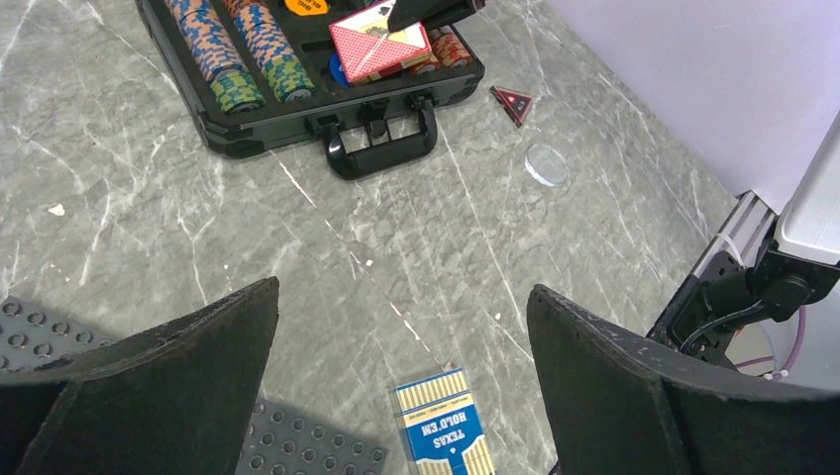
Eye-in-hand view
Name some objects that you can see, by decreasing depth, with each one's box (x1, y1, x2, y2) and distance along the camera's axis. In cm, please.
1. red triangular object: [489, 86, 533, 128], 59.6 cm
2. poker chip: [408, 54, 441, 75], 47.8 cm
3. poker chip: [329, 53, 352, 87], 45.7 cm
4. black plastic case: [136, 0, 484, 179], 41.9 cm
5. poker chip: [225, 0, 315, 102], 40.1 cm
6. poker chip: [210, 69, 265, 114], 37.0 cm
7. blue and white box: [392, 369, 496, 475], 35.1 cm
8. gray studded plastic plate: [0, 297, 386, 475], 30.7 cm

